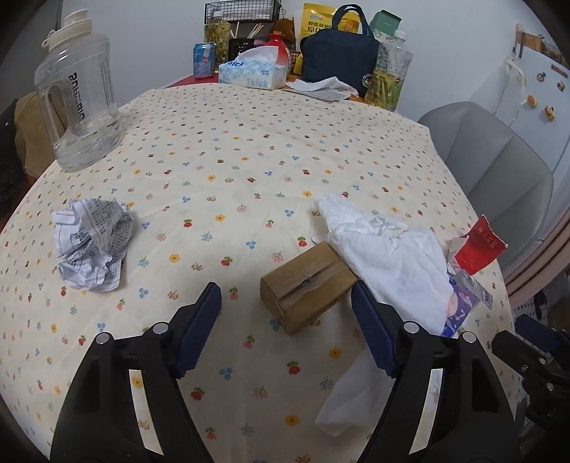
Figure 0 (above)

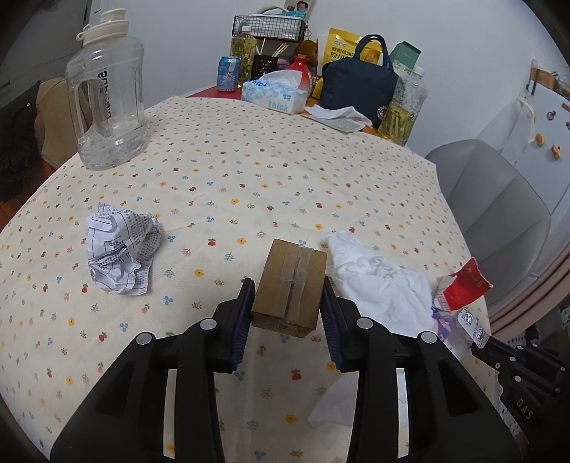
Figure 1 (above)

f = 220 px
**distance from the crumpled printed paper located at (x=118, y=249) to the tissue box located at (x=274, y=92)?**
44.5 cm

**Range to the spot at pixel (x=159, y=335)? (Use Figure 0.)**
6.2 cm

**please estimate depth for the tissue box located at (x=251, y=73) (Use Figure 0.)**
37.8 cm

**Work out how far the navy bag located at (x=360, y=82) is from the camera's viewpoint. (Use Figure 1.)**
47.6 cm

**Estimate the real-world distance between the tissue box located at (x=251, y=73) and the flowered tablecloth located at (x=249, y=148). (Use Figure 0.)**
28.2 cm

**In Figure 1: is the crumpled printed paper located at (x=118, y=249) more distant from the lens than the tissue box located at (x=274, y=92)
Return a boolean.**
false

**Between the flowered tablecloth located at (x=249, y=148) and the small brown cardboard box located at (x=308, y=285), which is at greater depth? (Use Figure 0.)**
the flowered tablecloth

